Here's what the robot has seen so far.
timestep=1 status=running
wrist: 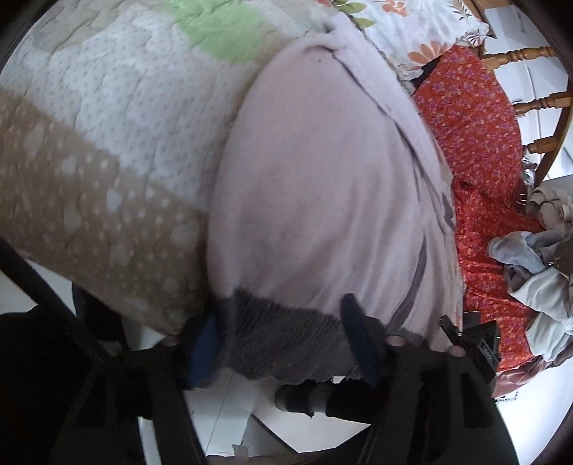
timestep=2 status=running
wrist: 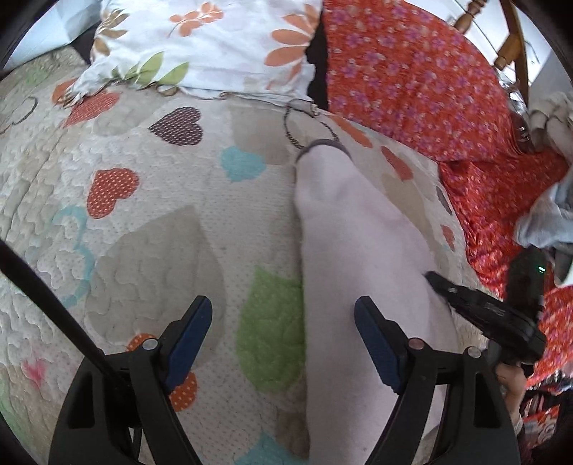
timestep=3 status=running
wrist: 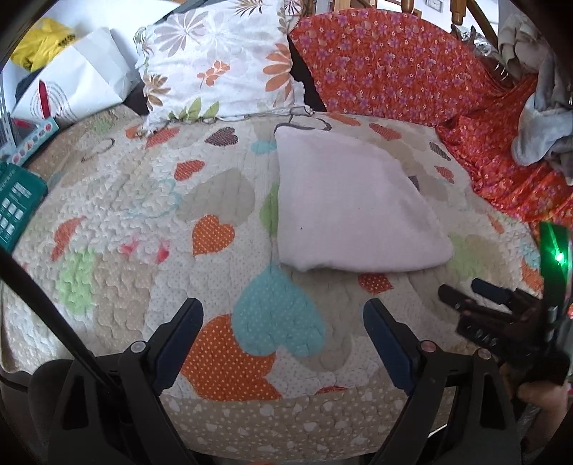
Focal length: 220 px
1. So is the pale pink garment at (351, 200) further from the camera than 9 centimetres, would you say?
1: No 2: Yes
2
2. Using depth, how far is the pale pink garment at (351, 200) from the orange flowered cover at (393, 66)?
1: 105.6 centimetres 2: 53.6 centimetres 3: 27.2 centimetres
2
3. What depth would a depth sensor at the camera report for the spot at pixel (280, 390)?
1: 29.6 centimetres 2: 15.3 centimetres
2
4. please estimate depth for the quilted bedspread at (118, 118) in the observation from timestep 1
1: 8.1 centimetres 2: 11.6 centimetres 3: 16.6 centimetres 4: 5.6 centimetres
4
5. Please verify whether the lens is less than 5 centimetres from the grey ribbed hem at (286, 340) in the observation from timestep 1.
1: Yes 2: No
2
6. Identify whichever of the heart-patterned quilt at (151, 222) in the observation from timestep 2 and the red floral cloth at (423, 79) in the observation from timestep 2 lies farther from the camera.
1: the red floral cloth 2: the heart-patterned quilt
1
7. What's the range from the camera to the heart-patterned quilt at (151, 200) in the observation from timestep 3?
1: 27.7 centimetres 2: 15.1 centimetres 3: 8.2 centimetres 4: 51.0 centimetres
1
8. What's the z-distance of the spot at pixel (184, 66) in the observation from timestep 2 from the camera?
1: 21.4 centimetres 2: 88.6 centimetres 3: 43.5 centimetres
1
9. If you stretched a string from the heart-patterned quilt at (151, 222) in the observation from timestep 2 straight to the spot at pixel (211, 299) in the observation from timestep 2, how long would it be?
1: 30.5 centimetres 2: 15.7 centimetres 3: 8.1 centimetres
3
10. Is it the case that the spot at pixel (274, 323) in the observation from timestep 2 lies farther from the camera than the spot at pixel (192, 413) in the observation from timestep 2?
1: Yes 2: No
1
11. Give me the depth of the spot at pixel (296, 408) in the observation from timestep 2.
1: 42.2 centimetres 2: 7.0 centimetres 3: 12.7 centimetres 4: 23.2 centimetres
3
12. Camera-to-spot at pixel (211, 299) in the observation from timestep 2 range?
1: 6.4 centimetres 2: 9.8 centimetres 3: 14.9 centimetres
3
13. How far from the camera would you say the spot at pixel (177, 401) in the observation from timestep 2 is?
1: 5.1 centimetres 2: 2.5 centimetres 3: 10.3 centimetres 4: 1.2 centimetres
3
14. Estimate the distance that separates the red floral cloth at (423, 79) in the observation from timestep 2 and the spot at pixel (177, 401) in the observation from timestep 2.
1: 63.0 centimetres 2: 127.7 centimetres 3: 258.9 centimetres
1
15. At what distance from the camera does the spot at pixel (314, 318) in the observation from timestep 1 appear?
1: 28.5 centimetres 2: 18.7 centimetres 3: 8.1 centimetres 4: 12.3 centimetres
4
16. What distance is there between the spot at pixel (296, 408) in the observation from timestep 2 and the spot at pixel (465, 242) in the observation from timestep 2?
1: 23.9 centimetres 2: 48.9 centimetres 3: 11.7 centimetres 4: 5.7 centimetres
2
